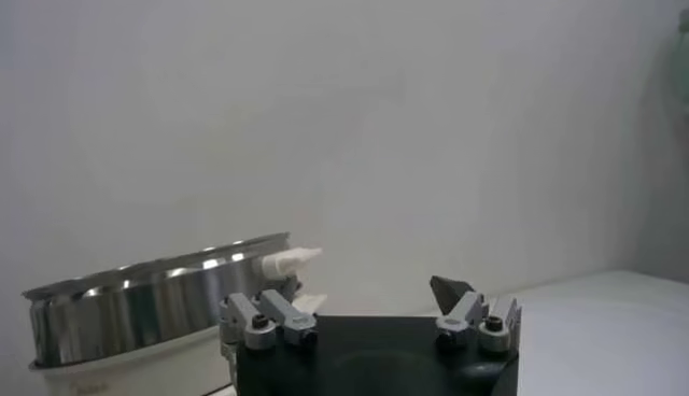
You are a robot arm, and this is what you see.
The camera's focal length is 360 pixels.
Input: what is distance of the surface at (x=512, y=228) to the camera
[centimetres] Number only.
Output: 72.5
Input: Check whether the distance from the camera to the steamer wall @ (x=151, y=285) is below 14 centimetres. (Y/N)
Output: N.
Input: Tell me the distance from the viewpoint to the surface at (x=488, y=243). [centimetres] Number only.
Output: 72.5
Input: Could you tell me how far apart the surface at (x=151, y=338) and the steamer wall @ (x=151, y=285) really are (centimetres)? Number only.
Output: 4.5
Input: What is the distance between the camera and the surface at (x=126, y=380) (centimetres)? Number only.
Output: 30.5
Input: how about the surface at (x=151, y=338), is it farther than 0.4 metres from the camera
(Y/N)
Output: N.
